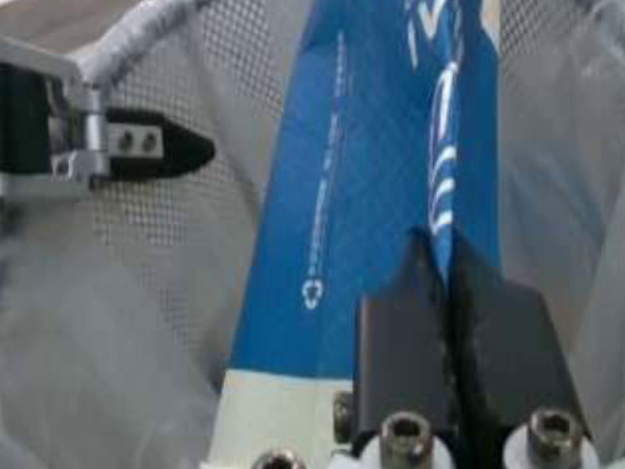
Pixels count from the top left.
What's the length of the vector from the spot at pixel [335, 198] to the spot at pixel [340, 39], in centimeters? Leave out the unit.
3.3

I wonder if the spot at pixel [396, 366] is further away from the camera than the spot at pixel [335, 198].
No

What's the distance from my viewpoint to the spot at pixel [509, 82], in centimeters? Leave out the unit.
25.3

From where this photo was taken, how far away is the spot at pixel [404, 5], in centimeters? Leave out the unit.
14.9

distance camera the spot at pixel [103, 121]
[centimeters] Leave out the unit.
24.9

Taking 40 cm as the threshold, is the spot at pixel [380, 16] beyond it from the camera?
No

